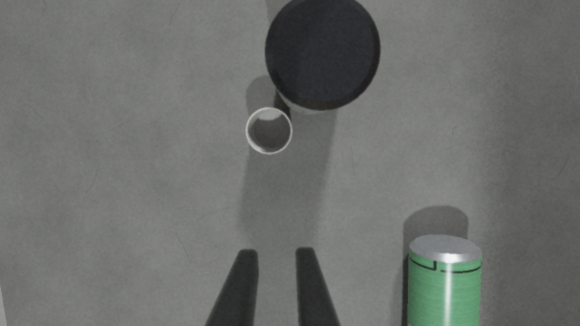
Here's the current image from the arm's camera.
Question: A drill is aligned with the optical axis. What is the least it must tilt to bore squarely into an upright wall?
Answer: around 83 deg

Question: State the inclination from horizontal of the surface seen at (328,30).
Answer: around 0 deg

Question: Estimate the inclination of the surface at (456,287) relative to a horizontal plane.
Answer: around 4 deg

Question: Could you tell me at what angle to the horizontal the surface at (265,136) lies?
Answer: around 0 deg

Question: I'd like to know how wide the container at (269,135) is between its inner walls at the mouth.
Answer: around 3.2 cm

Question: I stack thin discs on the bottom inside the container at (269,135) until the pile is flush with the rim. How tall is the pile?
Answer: around 3.8 cm

